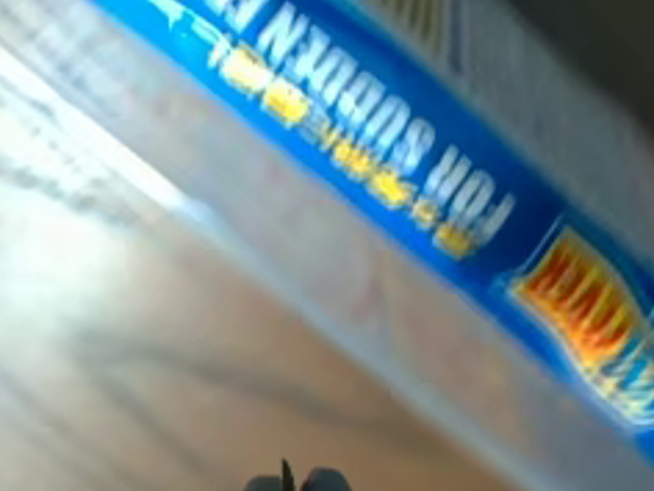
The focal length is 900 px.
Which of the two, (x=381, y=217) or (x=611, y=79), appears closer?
(x=381, y=217)

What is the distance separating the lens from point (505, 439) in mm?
273

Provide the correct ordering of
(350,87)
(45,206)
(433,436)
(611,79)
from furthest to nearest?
(433,436) → (45,206) → (611,79) → (350,87)

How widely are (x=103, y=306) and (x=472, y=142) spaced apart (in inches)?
6.94

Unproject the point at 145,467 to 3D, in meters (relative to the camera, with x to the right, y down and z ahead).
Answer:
(-0.059, 0.072, 0.294)

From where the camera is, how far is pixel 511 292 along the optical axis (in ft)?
0.388

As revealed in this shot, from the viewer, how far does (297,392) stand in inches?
10.71

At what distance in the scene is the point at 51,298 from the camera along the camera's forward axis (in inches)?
10.42

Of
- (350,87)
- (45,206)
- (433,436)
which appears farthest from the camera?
(433,436)

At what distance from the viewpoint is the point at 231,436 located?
0.284m

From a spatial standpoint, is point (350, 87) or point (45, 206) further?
point (45, 206)

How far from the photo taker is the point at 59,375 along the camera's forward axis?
27.9 centimetres

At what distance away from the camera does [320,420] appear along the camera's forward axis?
276mm

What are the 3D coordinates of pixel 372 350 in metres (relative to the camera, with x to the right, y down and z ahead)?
(0.013, 0.030, 0.262)

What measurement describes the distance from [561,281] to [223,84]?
5.0cm

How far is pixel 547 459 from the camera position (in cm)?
27.4

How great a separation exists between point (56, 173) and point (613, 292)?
0.556ft

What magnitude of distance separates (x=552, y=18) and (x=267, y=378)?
0.132m

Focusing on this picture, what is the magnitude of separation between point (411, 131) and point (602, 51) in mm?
119

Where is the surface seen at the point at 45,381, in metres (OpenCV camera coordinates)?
(-0.088, 0.043, 0.281)

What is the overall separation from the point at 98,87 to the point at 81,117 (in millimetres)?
10

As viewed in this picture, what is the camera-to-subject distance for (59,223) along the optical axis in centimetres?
25.2
